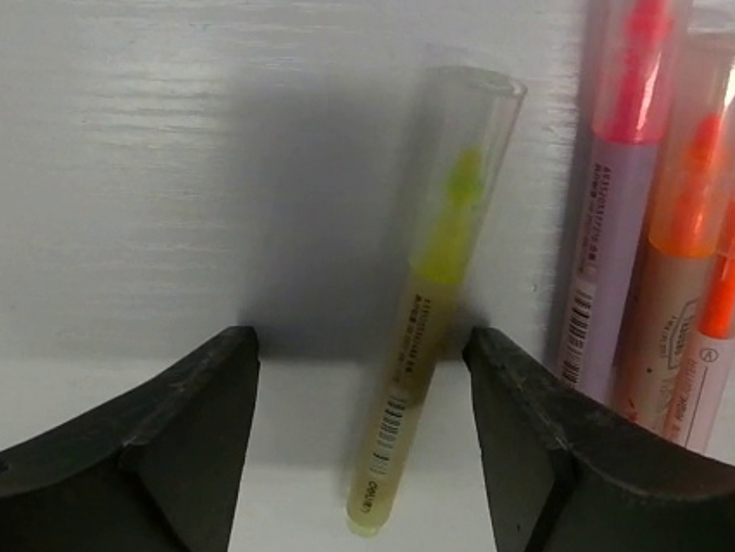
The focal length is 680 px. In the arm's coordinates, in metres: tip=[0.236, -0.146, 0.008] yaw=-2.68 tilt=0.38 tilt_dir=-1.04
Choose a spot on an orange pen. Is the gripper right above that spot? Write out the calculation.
Orange pen: at (725, 68)
Spot straight below the gripper: (361, 340)
Offset right in the picture ≈ 0.064 m
Offset up in the picture ≈ 0.061 m
Picture right, in the arm's axes = (cos(yaw), sin(yaw)) = (cos(-2.68), sin(-2.68)) = (-0.895, -0.445)
Picture up, in the arm's axes = (-sin(yaw), cos(yaw)) = (0.445, -0.895)
Move = offset right × picture right + offset up × picture up = 0.064 × (-0.895, -0.445) + 0.061 × (0.445, -0.895) = (-0.030, -0.083) m
Target = tip + move = (0.236, -0.146) + (-0.030, -0.083) = (0.206, -0.229) m
Length of the move = √((-0.030)² + (-0.083)²) = 0.088 m
Lined up (within 0.02 m)? 0.088 ≥ 0.02, so no
